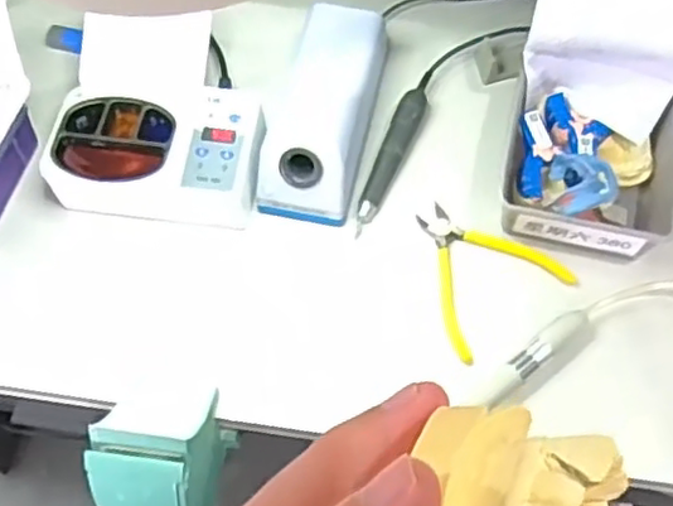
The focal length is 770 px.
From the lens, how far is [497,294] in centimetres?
69.7

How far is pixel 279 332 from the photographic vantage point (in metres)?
0.701

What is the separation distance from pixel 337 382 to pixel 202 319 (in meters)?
0.133

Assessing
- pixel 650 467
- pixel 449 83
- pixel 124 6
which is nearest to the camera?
pixel 124 6

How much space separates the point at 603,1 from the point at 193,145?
386 millimetres

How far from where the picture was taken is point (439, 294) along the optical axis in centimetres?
69.5

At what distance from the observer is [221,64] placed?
0.797m

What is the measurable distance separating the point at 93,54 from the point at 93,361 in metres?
0.306

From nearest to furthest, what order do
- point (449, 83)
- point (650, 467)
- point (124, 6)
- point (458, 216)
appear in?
point (124, 6) < point (650, 467) < point (458, 216) < point (449, 83)

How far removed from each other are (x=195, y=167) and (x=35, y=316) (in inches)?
7.62

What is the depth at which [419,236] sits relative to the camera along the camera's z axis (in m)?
0.717

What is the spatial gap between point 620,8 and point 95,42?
0.502 meters

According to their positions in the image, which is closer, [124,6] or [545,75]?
[124,6]

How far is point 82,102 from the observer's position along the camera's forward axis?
73.4cm

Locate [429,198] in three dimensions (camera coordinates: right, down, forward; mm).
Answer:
(89, -52, 735)

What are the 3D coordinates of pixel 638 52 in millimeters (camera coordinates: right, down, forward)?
(271, -180, 680)

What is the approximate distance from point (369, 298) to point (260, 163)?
6.25 inches

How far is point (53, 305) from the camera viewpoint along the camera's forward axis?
70.3cm

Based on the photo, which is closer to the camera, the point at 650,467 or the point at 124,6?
the point at 124,6

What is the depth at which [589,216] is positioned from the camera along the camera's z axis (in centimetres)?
69.3

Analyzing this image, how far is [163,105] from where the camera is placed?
0.727 m

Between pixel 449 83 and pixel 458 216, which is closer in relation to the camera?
pixel 458 216

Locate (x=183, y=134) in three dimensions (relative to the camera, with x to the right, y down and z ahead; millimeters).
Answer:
(-141, -109, 711)
